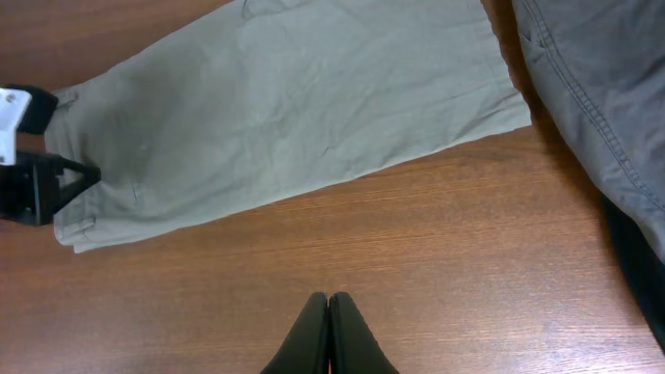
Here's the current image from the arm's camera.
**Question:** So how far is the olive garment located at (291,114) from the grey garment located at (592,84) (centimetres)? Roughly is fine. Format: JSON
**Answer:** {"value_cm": 33}

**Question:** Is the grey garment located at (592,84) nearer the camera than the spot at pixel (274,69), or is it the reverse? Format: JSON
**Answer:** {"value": "grey garment located at (592,84)"}

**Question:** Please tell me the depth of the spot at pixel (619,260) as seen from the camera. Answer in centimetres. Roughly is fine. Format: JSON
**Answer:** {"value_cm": 34}

